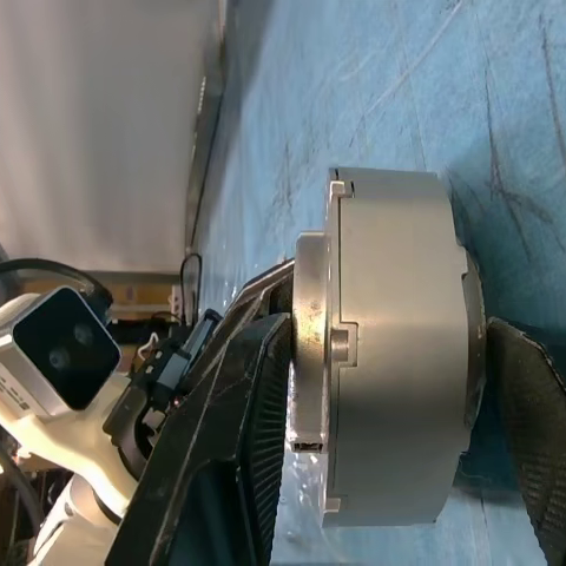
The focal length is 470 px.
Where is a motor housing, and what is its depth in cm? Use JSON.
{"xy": [390, 354], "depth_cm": 8.8}
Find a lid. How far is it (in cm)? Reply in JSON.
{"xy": [313, 354], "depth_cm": 9.9}
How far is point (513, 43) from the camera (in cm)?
11.5
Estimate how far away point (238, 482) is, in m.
0.064
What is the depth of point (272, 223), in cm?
35.5
